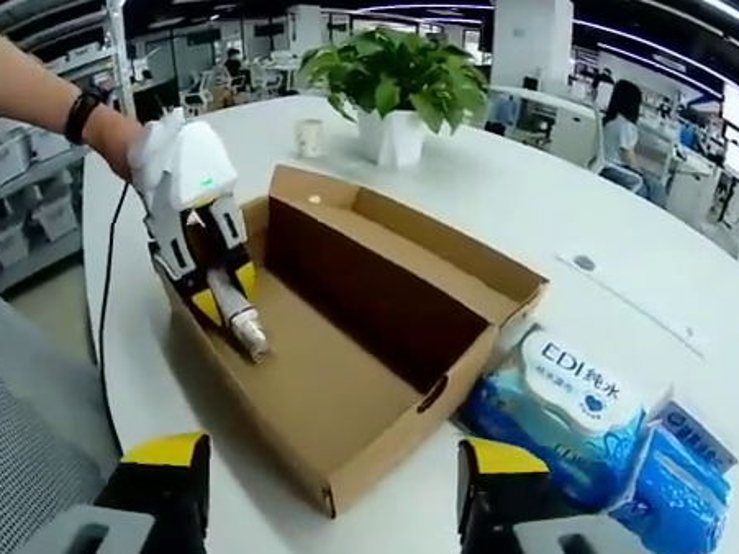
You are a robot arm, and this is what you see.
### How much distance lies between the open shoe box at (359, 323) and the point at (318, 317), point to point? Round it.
Approx. 4cm.

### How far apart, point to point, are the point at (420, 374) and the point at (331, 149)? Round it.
Approx. 67cm.

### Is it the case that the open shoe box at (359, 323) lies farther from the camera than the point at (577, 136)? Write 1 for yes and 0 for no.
0

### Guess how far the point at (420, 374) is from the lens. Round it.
Approx. 29cm.

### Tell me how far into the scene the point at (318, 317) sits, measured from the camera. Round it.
Approx. 35cm.

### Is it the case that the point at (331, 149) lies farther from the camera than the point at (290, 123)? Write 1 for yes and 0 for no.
0

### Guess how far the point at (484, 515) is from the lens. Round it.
Approx. 6cm.

